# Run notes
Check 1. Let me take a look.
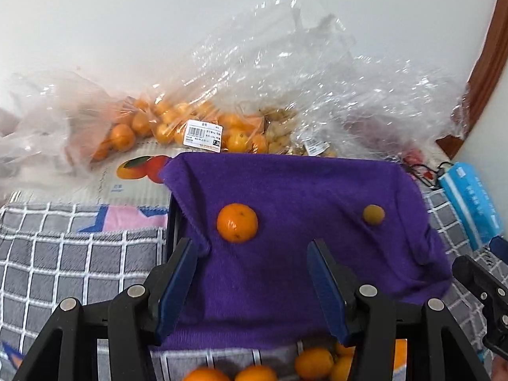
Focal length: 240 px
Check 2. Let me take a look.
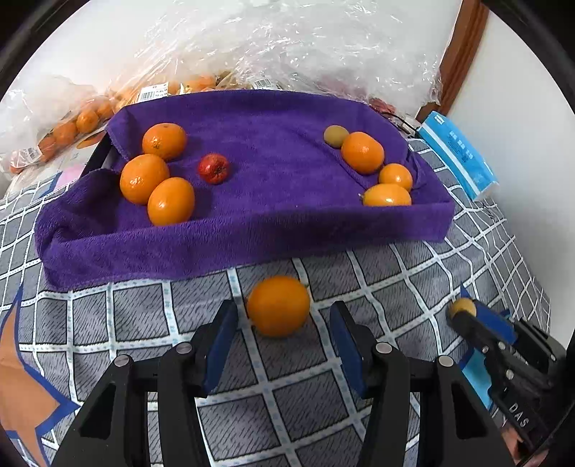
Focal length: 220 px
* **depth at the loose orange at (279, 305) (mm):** 105
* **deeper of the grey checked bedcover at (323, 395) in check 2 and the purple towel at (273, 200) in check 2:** purple towel
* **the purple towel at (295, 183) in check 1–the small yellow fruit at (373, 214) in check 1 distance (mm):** 110
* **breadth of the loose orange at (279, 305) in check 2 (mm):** 33
